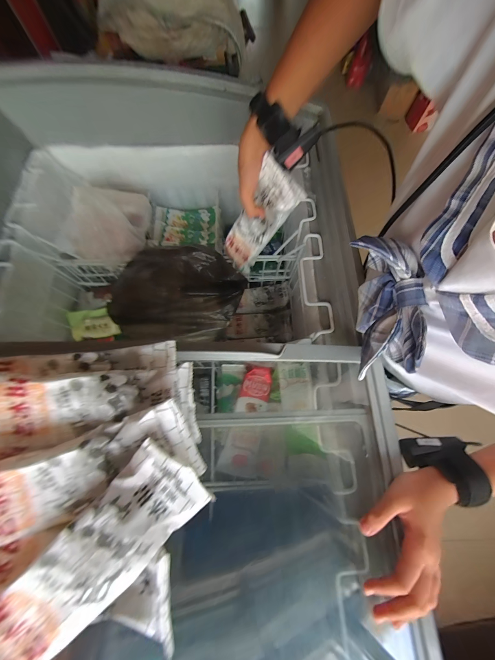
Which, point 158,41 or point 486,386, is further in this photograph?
point 158,41

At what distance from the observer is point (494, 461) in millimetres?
249

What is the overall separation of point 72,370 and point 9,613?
0.560 ft

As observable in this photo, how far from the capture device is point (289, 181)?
32.0cm

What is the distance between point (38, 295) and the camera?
458mm

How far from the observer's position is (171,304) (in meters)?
0.38

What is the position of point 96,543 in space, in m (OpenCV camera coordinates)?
(-0.111, 0.157, 0.173)

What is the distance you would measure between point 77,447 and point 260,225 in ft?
1.19

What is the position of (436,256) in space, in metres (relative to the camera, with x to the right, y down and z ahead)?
(0.142, -0.056, 0.177)

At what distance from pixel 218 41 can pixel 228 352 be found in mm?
735

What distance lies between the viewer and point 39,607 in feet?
0.55

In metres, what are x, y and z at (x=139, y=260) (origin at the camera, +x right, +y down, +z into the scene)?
(-0.196, -0.126, 0.425)

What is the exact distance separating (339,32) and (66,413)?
46.0cm

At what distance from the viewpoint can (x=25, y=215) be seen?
0.44m

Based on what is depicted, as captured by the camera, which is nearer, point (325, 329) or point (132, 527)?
point (132, 527)

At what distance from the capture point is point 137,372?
0.751 feet

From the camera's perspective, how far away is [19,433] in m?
0.21

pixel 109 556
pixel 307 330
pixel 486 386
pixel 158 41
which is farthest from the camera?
pixel 158 41

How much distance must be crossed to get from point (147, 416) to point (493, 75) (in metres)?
0.34

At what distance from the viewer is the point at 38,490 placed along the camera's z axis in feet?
0.61

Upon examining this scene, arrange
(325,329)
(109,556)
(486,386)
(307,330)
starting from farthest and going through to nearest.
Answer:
(307,330) → (325,329) → (486,386) → (109,556)

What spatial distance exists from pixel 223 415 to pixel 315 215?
386 mm
